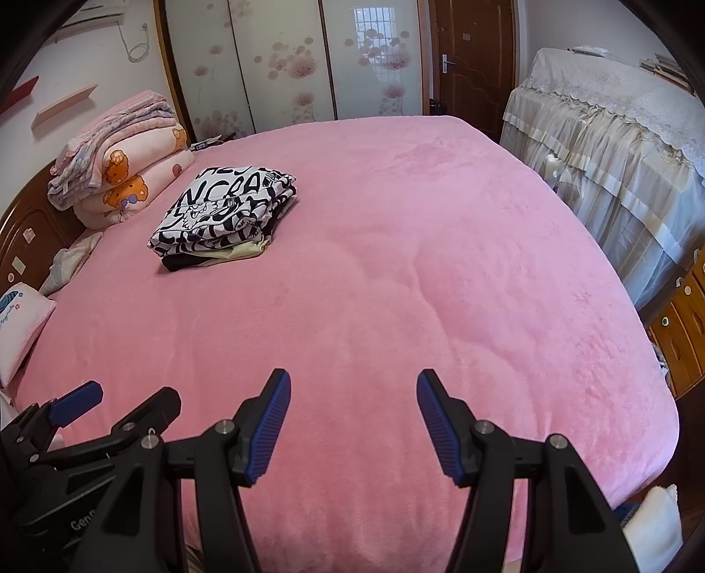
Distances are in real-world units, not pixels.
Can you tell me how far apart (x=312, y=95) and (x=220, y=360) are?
2218 millimetres

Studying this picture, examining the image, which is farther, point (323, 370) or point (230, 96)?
point (230, 96)

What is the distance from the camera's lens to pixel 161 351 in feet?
0.991

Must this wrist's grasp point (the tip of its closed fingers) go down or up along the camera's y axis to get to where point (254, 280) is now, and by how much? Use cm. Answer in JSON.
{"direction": "up", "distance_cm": 7.0}

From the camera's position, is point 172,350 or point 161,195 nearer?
point 172,350

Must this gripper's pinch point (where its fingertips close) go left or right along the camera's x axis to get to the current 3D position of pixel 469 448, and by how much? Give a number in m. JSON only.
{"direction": "right", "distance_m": 0.037}

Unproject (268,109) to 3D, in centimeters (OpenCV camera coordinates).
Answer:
(-70.1, -161.7, 175.5)

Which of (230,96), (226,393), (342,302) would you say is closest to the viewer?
(226,393)

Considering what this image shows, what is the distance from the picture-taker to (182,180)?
0.802 m

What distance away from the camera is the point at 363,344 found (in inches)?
11.54

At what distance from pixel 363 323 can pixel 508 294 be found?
0.672ft

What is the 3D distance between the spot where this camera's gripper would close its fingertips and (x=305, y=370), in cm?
15.5

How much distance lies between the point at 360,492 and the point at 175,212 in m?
0.582

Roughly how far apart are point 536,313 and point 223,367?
39.8 centimetres

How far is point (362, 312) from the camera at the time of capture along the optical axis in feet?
1.057

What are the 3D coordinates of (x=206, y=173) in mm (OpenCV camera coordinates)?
(-339, -304, 513)

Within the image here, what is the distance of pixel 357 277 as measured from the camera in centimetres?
36.2

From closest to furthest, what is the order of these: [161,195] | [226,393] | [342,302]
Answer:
[226,393] < [342,302] < [161,195]

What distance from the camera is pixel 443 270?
1.217 ft

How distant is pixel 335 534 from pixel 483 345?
0.249m

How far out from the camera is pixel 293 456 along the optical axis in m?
0.214

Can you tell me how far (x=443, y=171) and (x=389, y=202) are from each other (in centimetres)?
23.1

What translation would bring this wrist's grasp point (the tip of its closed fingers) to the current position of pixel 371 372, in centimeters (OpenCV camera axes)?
(1.9, 3.3, 13.9)

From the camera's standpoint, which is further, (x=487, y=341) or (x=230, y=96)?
(x=230, y=96)

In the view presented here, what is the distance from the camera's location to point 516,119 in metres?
1.260

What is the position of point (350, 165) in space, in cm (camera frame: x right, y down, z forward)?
(-0.4, -35.9, 64.0)

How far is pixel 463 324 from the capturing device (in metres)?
0.305
